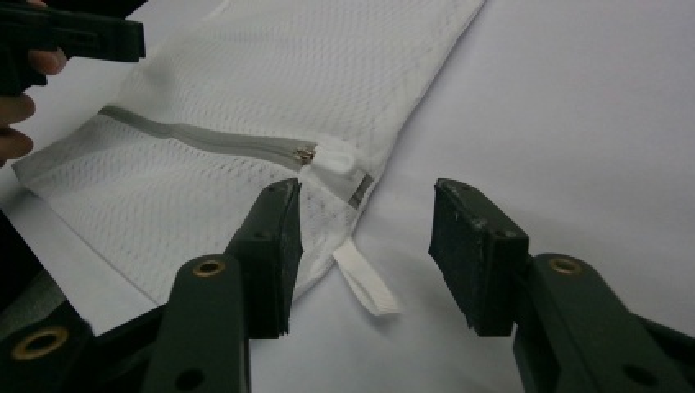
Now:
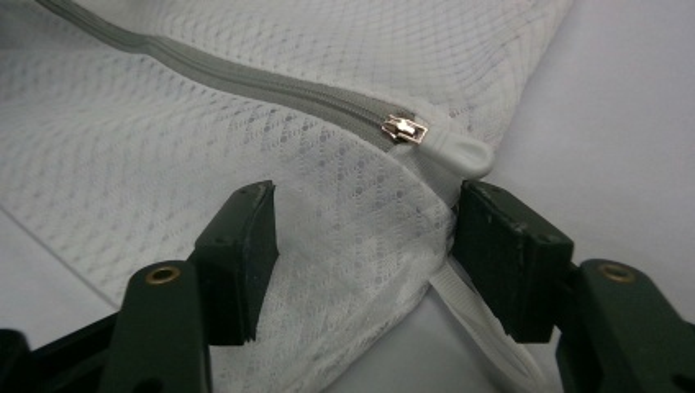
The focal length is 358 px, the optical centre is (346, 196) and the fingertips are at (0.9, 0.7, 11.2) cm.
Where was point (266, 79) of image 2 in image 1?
[235, 140]
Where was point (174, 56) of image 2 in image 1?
[187, 135]
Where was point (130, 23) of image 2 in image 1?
[164, 119]
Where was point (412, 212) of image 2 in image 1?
[318, 208]
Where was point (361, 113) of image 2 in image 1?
[282, 151]
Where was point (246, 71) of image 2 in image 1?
[226, 136]
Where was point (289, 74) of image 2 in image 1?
[249, 133]
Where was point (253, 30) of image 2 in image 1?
[232, 107]
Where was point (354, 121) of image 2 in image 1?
[280, 157]
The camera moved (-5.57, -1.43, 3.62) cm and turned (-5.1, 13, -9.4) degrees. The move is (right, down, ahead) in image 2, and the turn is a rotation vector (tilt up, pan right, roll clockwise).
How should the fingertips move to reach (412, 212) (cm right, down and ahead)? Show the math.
Same point in image 1: (318, 208)
Lens distortion: small
Corrected for the turn = (318, 208) rotated by (5.1, -13, 9.4) degrees = (235, 164)
Parallax in x = 235 − 412 = -177 px
Pixels from centre = 235 − 346 = -111 px
Depth = (focal length × move right − pixels from centre × move ahead) ÷ parallax = (358 × (-5.57) − (-111) × 3.62) ÷ (-177) = (-1994.06 − (-401.82)) ÷ (-177) = -1592.24 ÷ (-177) = 9.0 cm
Right of the camera = (x − centre x) × depth ÷ focal length = (412 − 346) × 9.0 ÷ 358 = 1.7 cm
Down from the camera = (y − centre y) × depth ÷ focal length = (212 − 196) × 9.0 ÷ 358 = 0.4 cm
Offset = (right, down, depth) − fingertips = (1.7, 0.4, 9.0) − (0.9, 0.7, 11.2) = (0.8, -0.3, -2.2) cm
Between the fingers? yes
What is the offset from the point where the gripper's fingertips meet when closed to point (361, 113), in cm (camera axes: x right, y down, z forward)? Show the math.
Same point in image 1: (282, 151)
Lens distortion: small
Corrected for the turn = (282, 151) rotated by (5.1, -13, 9.4) degrees = (203, 96)
Parallax in x = 203 − 361 = -158 px
Pixels from centre = 203 − 346 = -143 px
Depth = (focal length × move right − pixels from centre × move ahead) ÷ parallax = (358 × (-5.57) − (-143) × 3.62) ÷ (-158) = (-1994.06 − (-517.66)) ÷ (-158) = -1476.4 ÷ (-158) = 9.3 cm
Right of the camera = (x − centre x) × depth ÷ focal length = (361 − 346) × 9.3 ÷ 358 = 0.4 cm
Down from the camera = (y − centre y) × depth ÷ focal length = (113 − 196) × 9.3 ÷ 358 = -2.2 cm
Offset = (right, down, depth) − fingertips = (0.4, -2.2, 9.3) − (0.9, 0.7, 11.2) = (-0.5, -2.9, -1.9) cm
Between the fingers? no
